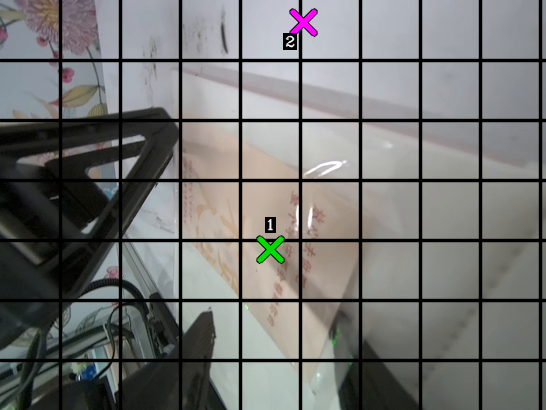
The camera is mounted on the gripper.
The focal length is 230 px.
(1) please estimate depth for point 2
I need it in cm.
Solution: 7.9
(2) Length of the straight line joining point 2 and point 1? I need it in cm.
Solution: 8.8
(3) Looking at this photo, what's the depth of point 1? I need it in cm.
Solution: 11.3
